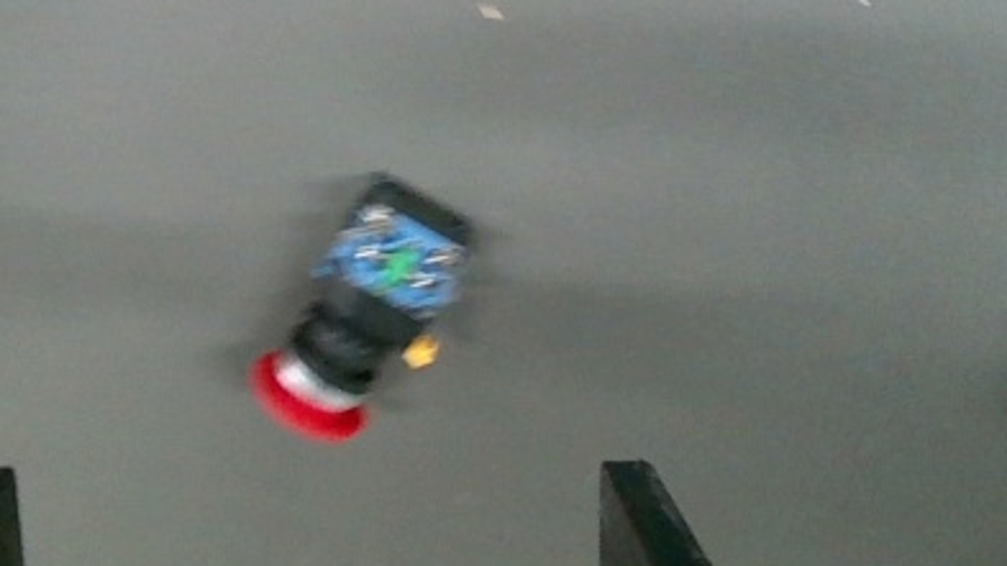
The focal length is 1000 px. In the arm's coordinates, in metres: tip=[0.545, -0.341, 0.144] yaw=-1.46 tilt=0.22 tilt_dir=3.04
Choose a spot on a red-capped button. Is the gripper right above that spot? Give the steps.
Red-capped button: at (365, 298)
Where the gripper would land: (361, 237)
Error right in the image ≈ 0.001 m
Error up in the image ≈ -0.017 m
Image right, in the arm's axes = (cos(yaw), sin(yaw)) = (cos(-1.46), sin(-1.46)) = (0.111, -0.994)
Image up, in the arm's axes = (-sin(yaw), cos(yaw)) = (0.994, 0.111)
Move = error right × image right + error up × image up = 0.001 × (0.111, -0.994) + (-0.017) × (0.994, 0.111) = (-0.017, -0.003) m
New position = tip + move = (0.545, -0.341) + (-0.017, -0.003) = (0.528, -0.344) m
Distance to move = √((-0.017)² + (-0.003)²) = 0.017 m
Lined up (within 0.02 m)? 0.017 < 0.02, so yes
